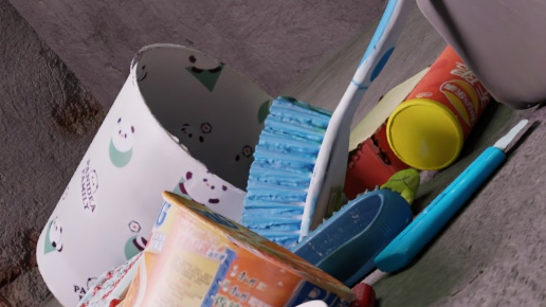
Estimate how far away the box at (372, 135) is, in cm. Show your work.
Edges: (429, 68), (347, 197)
Actual size across the line of sight ≈ 15.9 cm
Apparent size = √((429 − 347)² + (197 − 68)²) = 153 px
Focal length ≈ 970 px
Depth = focal length × actual size / apparent size = 970 × 15.9 / 153 = 100.8 cm
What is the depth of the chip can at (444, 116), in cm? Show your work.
Edges: (474, 74), (401, 162)
Actual size across the line of sight ≈ 11.1 cm
Apparent size = √((474 − 401)² + (162 − 74)²) = 114 px
Depth = focal length × actual size / apparent size = 970 × 11.1 / 114 = 94.4 cm
